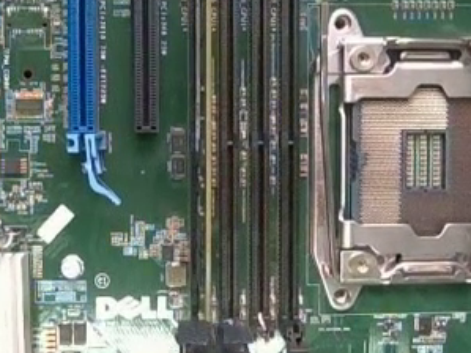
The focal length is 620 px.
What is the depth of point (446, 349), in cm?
21.8
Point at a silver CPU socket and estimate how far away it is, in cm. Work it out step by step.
Position in the image: (421, 123)
Endpoints: (422, 40), (422, 284)
Apparent span = 284 − 40 = 244 px
Actual span ≈ 8.4 cm
Depth = focal length × actual span ÷ apparent span = 620 × 8.4 ÷ 244 = 21.3 cm
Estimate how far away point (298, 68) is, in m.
0.212
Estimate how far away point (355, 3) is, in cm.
21.3
